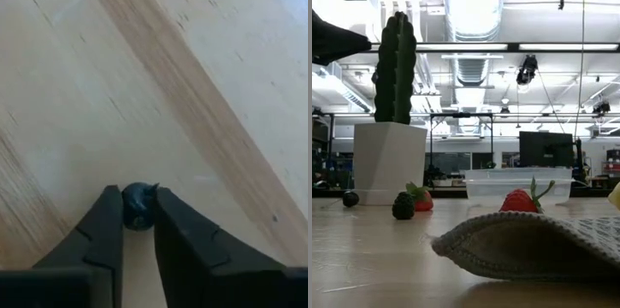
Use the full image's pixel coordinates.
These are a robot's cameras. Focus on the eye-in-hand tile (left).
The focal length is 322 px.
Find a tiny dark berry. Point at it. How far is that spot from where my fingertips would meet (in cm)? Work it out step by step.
Where the fingertips would meet: pixel (145, 202), depth ~ 10.9 cm
Tiny dark berry: pixel (137, 205), depth ~ 10.4 cm
Forward = object depth - fingertip depth = 10.4 - 10.9 = -0.5 cm
Right of the fingertips ~ -0.3 cm
Down from the fingertips ~ 0.0 cm
Distance = sqrt(forward**2 + right**2 + down**2) = sqrt((-0.5)**2 + (-0.3)**2 + 0.0**2) = 0.6 cm
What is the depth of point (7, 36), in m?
0.111
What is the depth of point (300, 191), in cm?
11.6
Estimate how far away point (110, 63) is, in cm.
11.3
